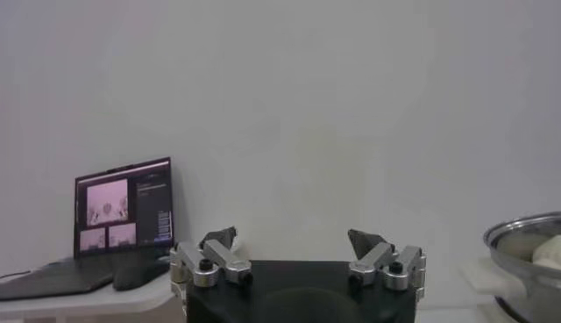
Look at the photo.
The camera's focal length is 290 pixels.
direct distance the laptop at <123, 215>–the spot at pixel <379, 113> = 758 millimetres
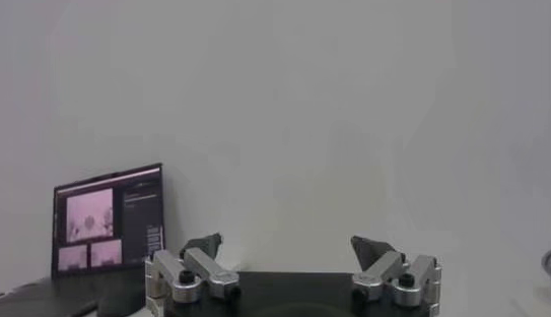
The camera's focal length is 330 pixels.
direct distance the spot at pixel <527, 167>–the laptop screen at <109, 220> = 920 millimetres
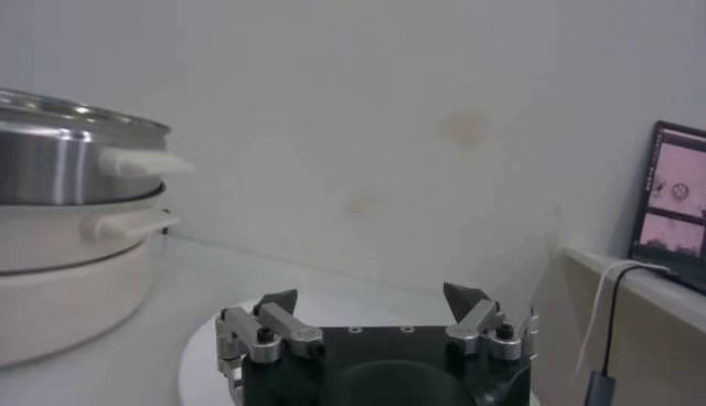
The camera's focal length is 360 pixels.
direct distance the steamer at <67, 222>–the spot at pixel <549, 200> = 718 millimetres
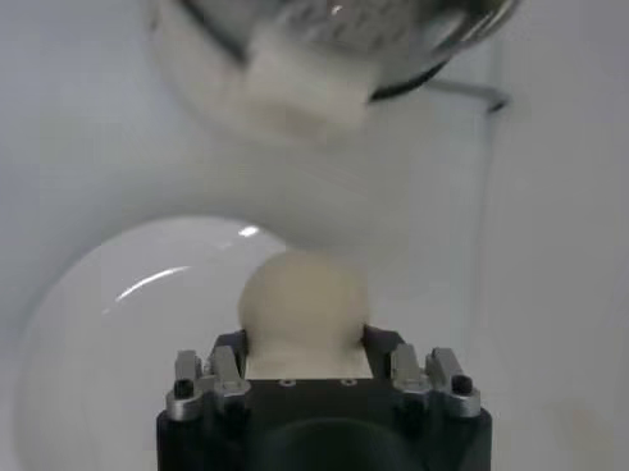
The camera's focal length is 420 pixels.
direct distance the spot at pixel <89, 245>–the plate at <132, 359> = 113 millimetres
